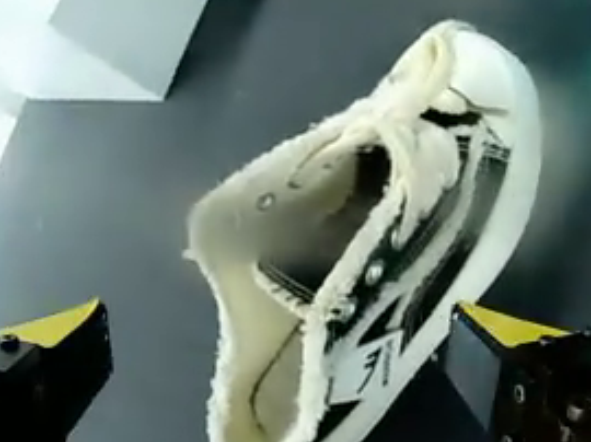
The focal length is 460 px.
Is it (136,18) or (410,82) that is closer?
(410,82)

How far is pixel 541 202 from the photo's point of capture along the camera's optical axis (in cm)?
21.8

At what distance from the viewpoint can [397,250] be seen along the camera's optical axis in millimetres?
180

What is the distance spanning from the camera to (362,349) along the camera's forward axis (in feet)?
0.616

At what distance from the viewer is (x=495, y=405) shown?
0.287 ft

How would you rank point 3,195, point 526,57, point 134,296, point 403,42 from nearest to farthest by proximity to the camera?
1. point 526,57
2. point 403,42
3. point 134,296
4. point 3,195

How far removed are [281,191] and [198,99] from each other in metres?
0.220

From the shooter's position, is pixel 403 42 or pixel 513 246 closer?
pixel 513 246

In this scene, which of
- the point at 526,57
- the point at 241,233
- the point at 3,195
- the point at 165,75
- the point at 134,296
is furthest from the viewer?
the point at 3,195

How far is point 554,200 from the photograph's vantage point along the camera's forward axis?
0.702ft

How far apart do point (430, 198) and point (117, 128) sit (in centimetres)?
37.5

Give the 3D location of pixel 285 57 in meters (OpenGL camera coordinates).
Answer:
(-0.008, 0.128, -0.348)

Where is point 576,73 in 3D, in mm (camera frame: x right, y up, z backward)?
(162, 78, -218)

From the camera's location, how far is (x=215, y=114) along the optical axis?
37.4 centimetres

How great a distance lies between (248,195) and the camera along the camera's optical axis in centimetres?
20.6

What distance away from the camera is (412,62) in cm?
18.7

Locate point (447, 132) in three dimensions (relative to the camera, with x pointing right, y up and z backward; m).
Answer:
(0.065, 0.037, -0.188)

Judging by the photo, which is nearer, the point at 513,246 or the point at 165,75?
the point at 513,246

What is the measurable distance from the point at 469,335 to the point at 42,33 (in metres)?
0.387

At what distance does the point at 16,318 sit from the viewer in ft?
1.583

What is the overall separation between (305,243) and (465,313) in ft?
0.421

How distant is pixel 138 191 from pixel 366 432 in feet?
0.944

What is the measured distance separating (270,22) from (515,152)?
25.6cm
